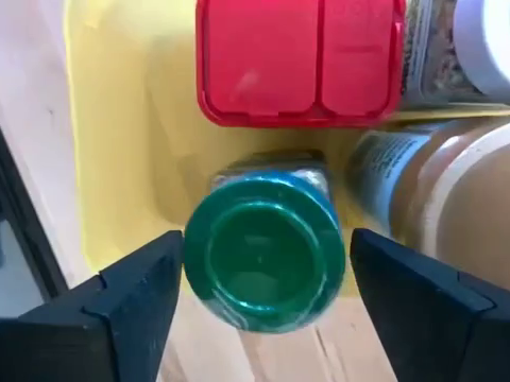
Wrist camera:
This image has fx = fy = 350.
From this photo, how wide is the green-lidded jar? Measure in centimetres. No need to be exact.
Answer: 4
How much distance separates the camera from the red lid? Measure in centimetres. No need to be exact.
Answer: 11
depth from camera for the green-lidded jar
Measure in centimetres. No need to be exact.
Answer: 10
